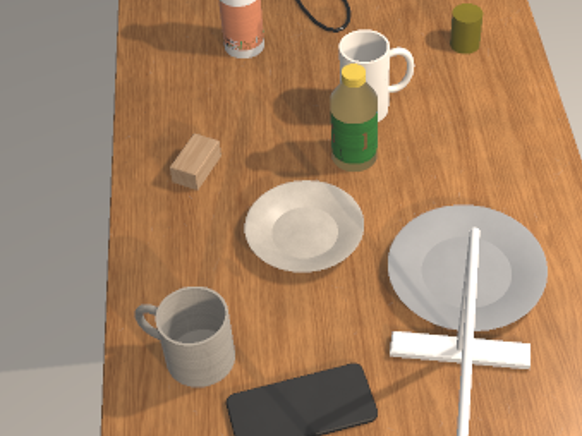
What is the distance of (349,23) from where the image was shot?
5.342 feet

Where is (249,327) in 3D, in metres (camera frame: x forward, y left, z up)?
(1.286, 0.048, -0.129)

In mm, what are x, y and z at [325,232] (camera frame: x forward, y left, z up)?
(1368, -43, -18)

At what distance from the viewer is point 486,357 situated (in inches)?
48.26

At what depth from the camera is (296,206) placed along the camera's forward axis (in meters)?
1.397

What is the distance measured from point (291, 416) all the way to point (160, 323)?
0.579 ft

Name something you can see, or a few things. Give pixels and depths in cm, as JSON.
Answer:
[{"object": "phone", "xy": [301, 409], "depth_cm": 120.1}, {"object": "plate", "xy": [304, 225], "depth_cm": 137.7}, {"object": "mug", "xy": [193, 325], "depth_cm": 127.4}]

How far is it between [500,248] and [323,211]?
229mm

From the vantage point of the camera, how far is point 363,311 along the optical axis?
129.1 centimetres

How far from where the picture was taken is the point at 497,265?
51.97 inches

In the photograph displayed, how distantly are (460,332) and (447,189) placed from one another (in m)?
0.261

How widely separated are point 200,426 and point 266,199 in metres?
0.322

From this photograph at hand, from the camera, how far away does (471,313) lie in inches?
39.72

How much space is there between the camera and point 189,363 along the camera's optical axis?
119.8 cm

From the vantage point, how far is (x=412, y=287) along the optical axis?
4.254ft
